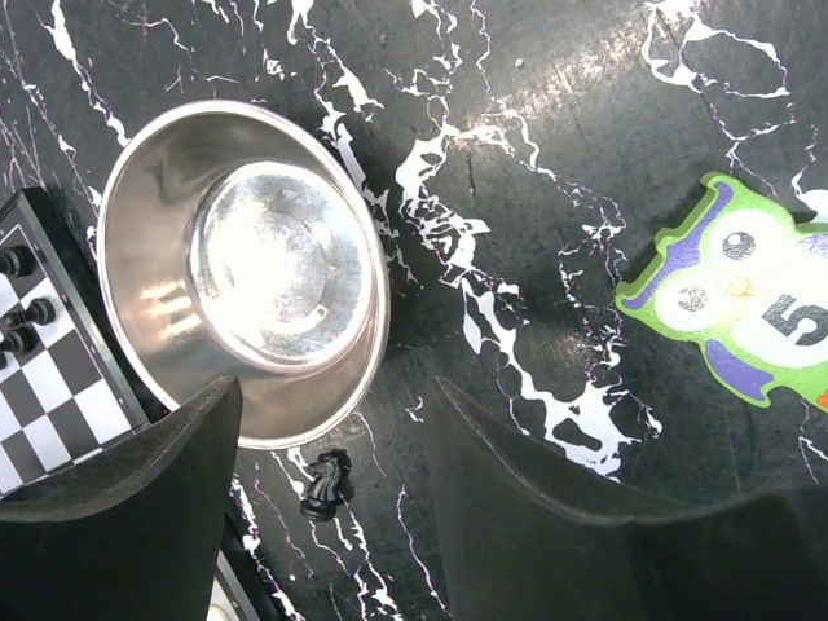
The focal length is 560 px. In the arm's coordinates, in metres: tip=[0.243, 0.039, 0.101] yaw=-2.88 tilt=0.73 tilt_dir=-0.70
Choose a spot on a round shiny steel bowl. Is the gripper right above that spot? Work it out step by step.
Round shiny steel bowl: at (246, 285)
Spot straight below the gripper: (436, 311)
Error right in the image ≈ -0.091 m
Error up in the image ≈ 0.002 m
Image right, in the arm's axes = (cos(yaw), sin(yaw)) = (cos(-2.88), sin(-2.88)) = (-0.966, -0.259)
Image up, in the arm's axes = (-sin(yaw), cos(yaw)) = (0.259, -0.966)
Move = error right * image right + error up * image up = -0.091 * (-0.966, -0.259) + 0.002 * (0.259, -0.966) = (0.088, 0.022) m
New position = tip + move = (0.243, 0.039) + (0.088, 0.022) = (0.331, 0.061) m
Distance to move = sqrt(0.088^2 + 0.022^2) = 0.091 m
Lined up (within 0.02 m)? 0.091 >= 0.02, so no
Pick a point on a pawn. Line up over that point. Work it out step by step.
Pawn: at (36, 316)
Spot straight below the gripper: (436, 311)
Error right in the image ≈ -0.214 m
Error up in the image ≈ -0.025 m
Image right, in the arm's axes = (cos(yaw), sin(yaw)) = (cos(-2.88), sin(-2.88)) = (-0.966, -0.259)
Image up, in the arm's axes = (-sin(yaw), cos(yaw)) = (0.259, -0.966)
Move = error right * image right + error up * image up = -0.214 * (-0.966, -0.259) + (-0.025) * (0.259, -0.966) = (0.200, 0.080) m
New position = tip + move = (0.243, 0.039) + (0.200, 0.080) = (0.443, 0.119) m
Distance to move = sqrt(0.200^2 + 0.080^2) = 0.215 m
Lined up before the move (within 0.02 m)? 0.215 >= 0.02, so no
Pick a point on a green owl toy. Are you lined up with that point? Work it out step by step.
Green owl toy: at (761, 287)
Spot straight below the gripper: (436, 311)
Error right in the image ≈ 0.101 m
Error up in the image ≈ 0.025 m
Image right, in the arm's axes = (cos(yaw), sin(yaw)) = (cos(-2.88), sin(-2.88)) = (-0.966, -0.259)
Image up, in the arm's axes = (-sin(yaw), cos(yaw)) = (0.259, -0.966)
Move = error right * image right + error up * image up = 0.101 * (-0.966, -0.259) + 0.025 * (0.259, -0.966) = (-0.091, -0.050) m
New position = tip + move = (0.243, 0.039) + (-0.091, -0.050) = (0.152, -0.011) m
Distance to move = sqrt((-0.091)^2 + (-0.050)^2) = 0.104 m
Lined up (within 0.02 m)? 0.104 >= 0.02, so no
